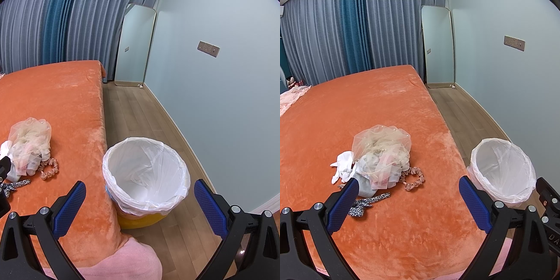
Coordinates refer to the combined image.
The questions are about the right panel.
<question>Of the two, pixel column 507, row 59 and the orange bed at pixel column 325, row 120, which is closest to the camera?</question>
<answer>orange bed at pixel column 325, row 120</answer>
<question>Based on this photo, what's the distance between the orange bed at pixel column 325, row 120 and pixel column 390, row 75? Answer in meters.</question>
<answer>0.746</answer>
<question>is the camera less than 0.9 meters away from pixel column 440, row 93
True or false?</question>
<answer>false</answer>
<question>what's the real distance pixel column 451, row 174 to pixel column 440, row 93
Answer in meters.</question>
<answer>1.760</answer>
<question>How far does pixel column 447, row 45 lie from the point of view of this shot? Answer in meters.</question>
<answer>1.708</answer>
<question>What's the range from the camera to pixel column 390, row 75? Answer in meters.</question>
<answer>1.105</answer>
<question>What is the depth value of pixel column 392, row 197? Answer in meters.</question>
<answer>0.323</answer>
<question>What's the as-the-crow-flies distance from pixel column 392, row 197 to pixel column 338, row 175? Answer in meters.</question>
<answer>0.200</answer>
